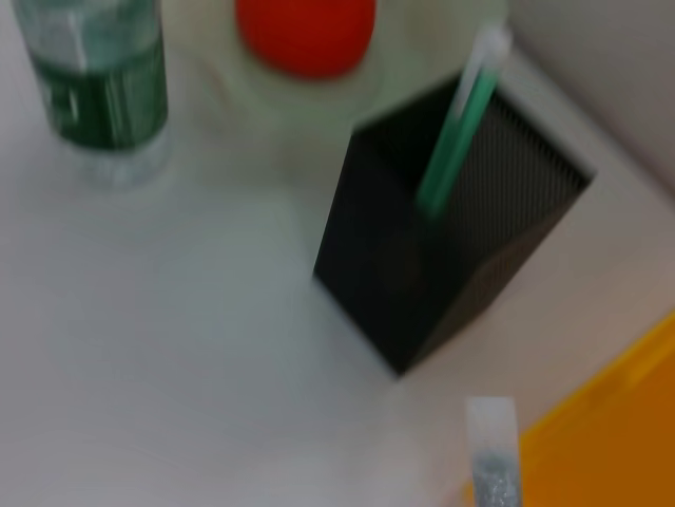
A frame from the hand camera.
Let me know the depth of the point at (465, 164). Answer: It's 31 cm away.
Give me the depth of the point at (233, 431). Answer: It's 29 cm away.
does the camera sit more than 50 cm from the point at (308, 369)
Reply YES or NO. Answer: NO.
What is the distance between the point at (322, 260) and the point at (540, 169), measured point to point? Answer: Around 11 cm, point to point.
